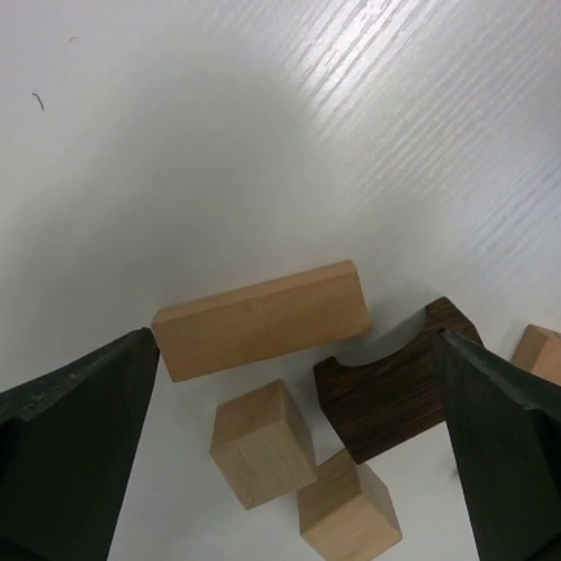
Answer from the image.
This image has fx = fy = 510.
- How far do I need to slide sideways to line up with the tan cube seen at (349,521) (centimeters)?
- Maybe 1.9 cm to the right.
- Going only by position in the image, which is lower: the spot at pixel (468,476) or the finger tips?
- In the image, the spot at pixel (468,476) appears lower than the finger tips.
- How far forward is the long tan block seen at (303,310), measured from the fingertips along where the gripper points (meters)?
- Around 0.024 m to go.
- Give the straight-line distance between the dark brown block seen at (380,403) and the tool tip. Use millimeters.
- The gap is 46 mm.
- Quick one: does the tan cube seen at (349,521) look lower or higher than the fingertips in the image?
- The tan cube seen at (349,521) is lower in the image.
